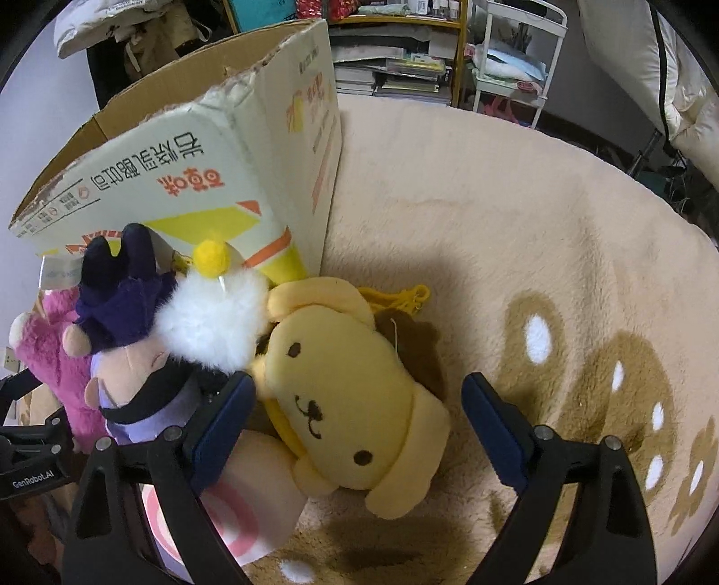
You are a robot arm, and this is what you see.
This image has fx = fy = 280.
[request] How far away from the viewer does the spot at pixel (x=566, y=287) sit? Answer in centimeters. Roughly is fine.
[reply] 14 centimeters
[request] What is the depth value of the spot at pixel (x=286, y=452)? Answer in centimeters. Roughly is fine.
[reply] 10 centimeters
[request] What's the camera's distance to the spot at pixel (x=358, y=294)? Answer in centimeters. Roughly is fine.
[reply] 12 centimeters
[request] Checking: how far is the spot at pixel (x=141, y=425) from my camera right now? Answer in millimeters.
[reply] 80 millimeters
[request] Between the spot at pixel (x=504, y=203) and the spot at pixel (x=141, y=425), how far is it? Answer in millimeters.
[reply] 245 millimeters
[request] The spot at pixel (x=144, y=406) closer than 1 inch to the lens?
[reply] no
